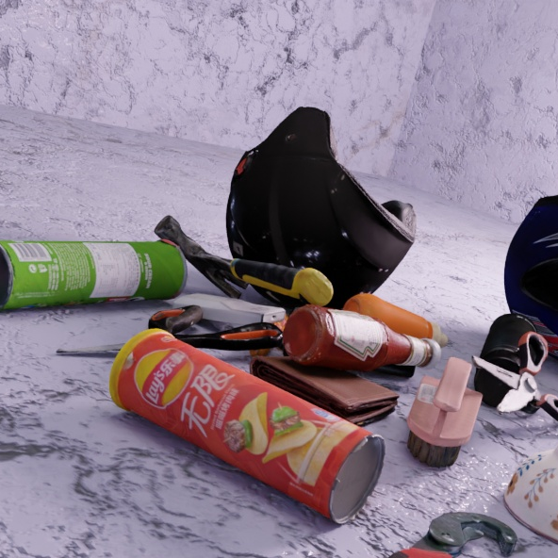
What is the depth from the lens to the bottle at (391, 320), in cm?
107.8
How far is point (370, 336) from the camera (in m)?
0.858
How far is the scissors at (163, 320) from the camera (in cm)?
85.4
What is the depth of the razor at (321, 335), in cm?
96.0
